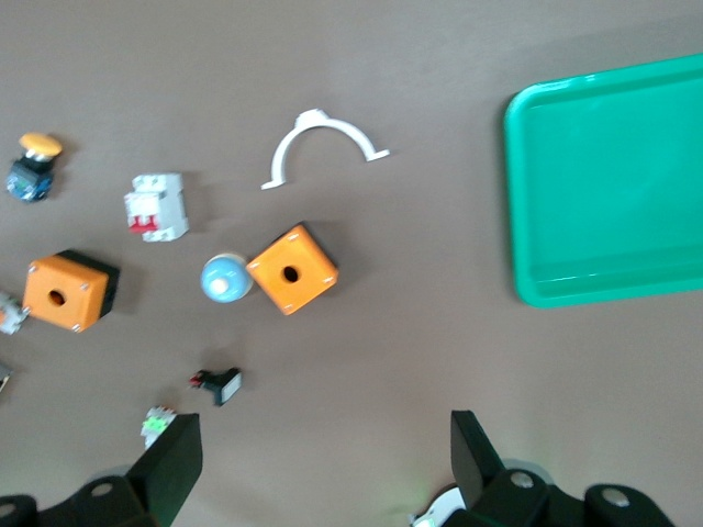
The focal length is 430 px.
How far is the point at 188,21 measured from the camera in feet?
1.554

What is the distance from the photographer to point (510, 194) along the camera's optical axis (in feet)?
1.615

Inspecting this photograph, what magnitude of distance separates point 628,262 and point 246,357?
1.705 ft

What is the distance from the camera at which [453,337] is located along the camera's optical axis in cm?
57.4

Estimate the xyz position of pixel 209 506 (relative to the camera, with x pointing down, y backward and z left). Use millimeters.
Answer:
(398, -695, 239)

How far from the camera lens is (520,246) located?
50.4 cm

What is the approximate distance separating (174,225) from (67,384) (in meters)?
0.336

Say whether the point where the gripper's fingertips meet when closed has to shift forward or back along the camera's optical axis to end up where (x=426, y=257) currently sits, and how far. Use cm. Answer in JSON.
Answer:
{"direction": "forward", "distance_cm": 37.8}

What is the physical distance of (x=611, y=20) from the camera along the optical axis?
1.475 feet

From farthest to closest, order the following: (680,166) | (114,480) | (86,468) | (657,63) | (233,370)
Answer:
1. (86,468)
2. (233,370)
3. (680,166)
4. (657,63)
5. (114,480)

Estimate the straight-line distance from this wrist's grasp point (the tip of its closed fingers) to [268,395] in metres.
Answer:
0.488

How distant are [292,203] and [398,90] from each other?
0.599ft

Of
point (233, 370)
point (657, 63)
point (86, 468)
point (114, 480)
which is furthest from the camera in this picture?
point (86, 468)

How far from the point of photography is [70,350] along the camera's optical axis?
24.29 inches

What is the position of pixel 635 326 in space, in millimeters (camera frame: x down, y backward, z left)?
(81, -554, -370)

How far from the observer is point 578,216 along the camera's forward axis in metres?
0.515

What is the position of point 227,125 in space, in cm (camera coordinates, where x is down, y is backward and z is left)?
(-16.7, -50.7, 15.1)

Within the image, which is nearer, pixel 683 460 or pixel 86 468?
pixel 683 460

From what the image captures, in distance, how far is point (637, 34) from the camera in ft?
1.484

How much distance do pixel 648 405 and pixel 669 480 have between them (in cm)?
13.9

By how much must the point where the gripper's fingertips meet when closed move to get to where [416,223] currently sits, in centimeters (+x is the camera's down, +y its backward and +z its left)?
(-11.2, -36.6, -8.9)

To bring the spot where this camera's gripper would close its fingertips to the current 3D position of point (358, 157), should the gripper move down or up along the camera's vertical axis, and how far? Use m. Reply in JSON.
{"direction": "up", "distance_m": 0.189}

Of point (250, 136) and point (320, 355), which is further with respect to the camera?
point (320, 355)

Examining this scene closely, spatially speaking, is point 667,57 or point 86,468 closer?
point 667,57

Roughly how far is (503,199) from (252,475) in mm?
559

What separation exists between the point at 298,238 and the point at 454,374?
0.294m

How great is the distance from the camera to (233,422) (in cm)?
63.9
